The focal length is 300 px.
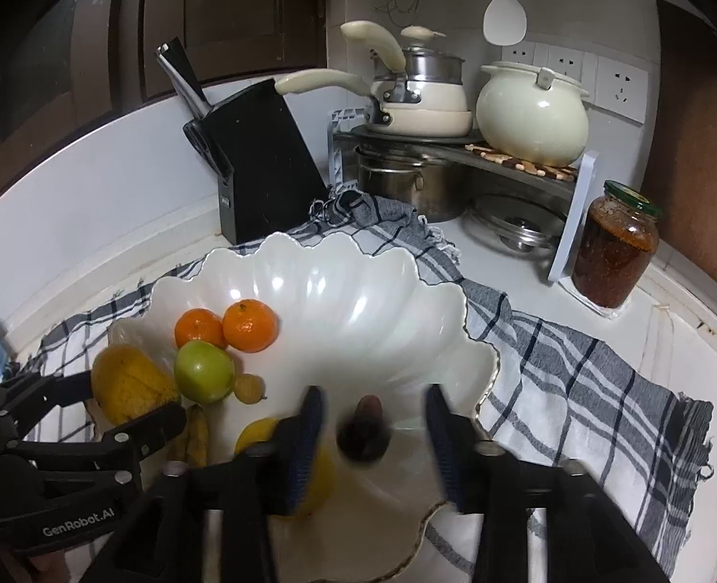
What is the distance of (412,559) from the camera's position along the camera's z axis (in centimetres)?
7.6

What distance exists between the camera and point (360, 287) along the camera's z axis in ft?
0.860

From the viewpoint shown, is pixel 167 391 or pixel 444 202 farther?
pixel 444 202

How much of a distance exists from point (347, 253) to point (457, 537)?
0.240 metres

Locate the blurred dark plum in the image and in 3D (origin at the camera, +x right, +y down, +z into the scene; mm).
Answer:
(364, 436), at (3, 91, 173)

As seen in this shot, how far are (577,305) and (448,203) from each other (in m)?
0.243

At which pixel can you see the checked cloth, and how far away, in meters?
[586,369], 0.207 meters

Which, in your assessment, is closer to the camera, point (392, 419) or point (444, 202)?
point (392, 419)

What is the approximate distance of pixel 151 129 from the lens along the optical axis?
0.317m

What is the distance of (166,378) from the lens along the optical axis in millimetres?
142

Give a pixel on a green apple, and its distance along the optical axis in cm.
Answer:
(204, 371), 18.2 cm

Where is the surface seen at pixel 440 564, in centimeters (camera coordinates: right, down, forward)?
(4.6, 15.9, 11.4)

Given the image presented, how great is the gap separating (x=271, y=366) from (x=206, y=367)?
6.3 centimetres

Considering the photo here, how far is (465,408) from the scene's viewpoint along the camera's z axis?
0.488ft

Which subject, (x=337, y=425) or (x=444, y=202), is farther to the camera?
(x=444, y=202)

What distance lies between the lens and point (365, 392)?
8.33 inches

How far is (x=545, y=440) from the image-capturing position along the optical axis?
16.8 cm

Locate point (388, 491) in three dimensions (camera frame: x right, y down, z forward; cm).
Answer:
(1.6, 11.2, 14.0)

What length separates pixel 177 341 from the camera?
0.728 ft

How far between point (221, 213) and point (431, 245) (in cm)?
31.7
